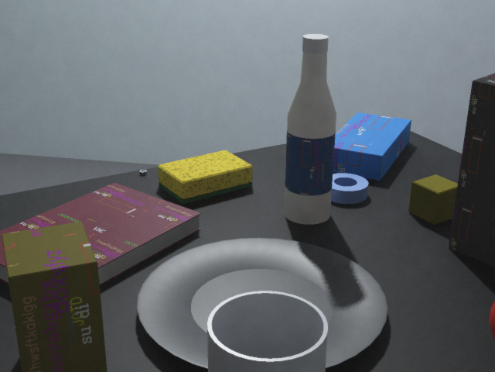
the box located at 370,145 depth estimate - 1034 millimetres
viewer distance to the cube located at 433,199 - 872 millimetres
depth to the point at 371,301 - 696 millimetres
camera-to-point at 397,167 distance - 1061 millimetres
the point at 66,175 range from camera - 3356 millimetres
